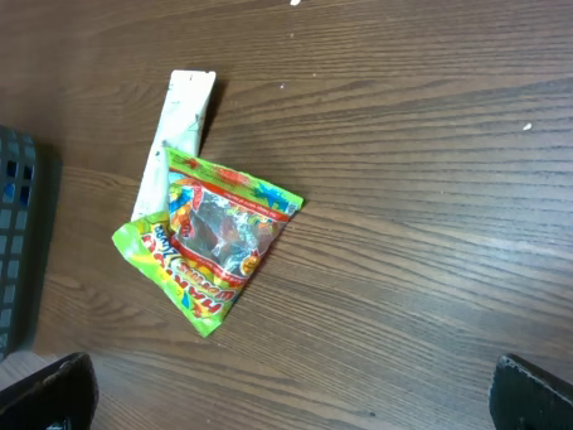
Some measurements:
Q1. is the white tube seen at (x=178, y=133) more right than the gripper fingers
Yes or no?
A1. no

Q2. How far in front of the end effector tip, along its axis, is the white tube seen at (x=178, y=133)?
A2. 384 mm

